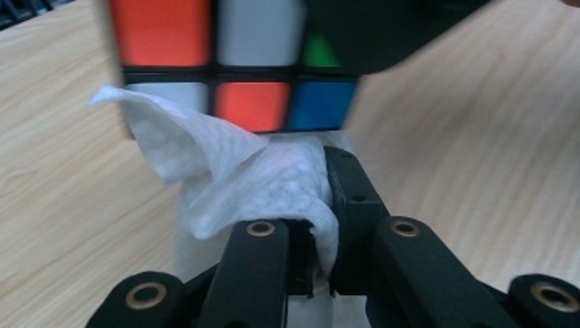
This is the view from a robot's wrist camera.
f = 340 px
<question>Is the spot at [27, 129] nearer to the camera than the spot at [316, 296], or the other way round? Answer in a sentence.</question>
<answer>Between the spot at [27, 129] and the spot at [316, 296], the nearer to the camera turns out to be the spot at [316, 296].</answer>
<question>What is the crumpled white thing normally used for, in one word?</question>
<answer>Wiping</answer>
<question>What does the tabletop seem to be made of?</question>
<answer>Wood or wood-look laminate</answer>
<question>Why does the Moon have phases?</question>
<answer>As the Moon orbits Earth, we see different amounts of its sunlit half.</answer>
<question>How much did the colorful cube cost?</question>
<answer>Can't tell from the photo</answer>
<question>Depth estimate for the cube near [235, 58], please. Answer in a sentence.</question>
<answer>In this image, the depth of the cube near [235, 58] is roughly 69 mm.</answer>
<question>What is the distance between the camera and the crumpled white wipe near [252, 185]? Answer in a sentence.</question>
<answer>From the lens, the crumpled white wipe near [252, 185] is about 85 mm away.</answer>
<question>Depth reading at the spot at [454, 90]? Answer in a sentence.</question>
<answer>From the lens, the spot at [454, 90] is about 208 mm away.</answer>
